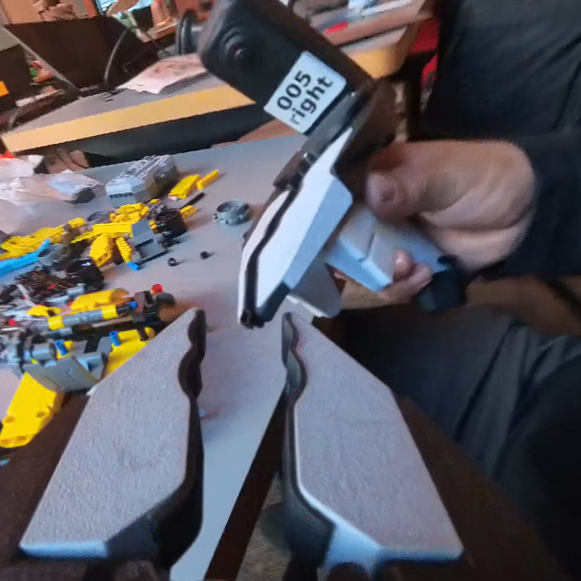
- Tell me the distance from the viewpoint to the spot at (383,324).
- around 384 mm
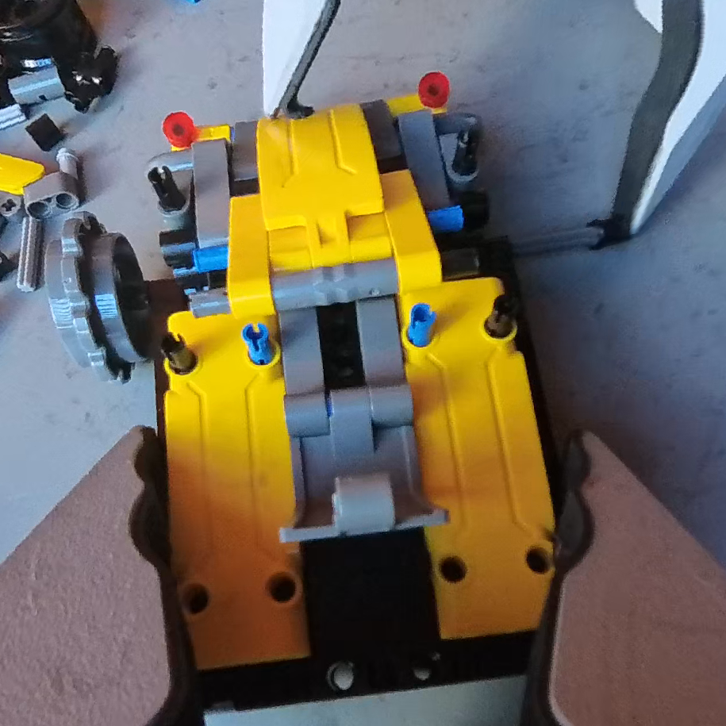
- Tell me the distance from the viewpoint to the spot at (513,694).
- around 128 mm
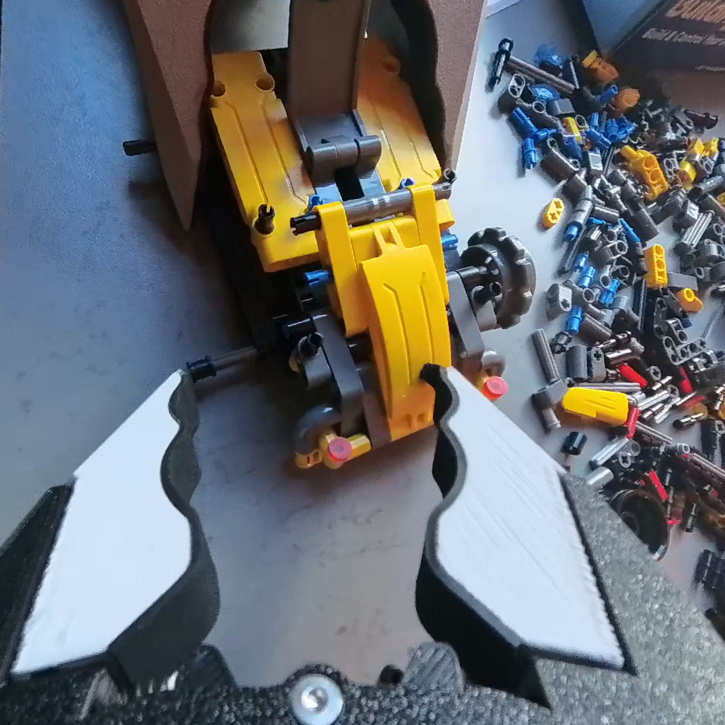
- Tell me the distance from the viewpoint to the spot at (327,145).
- around 149 mm
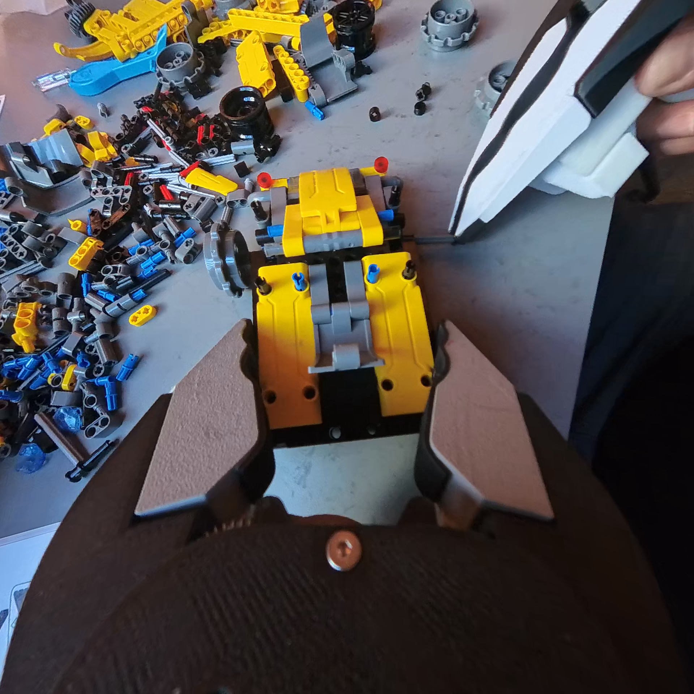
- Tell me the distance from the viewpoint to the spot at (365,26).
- around 202 mm
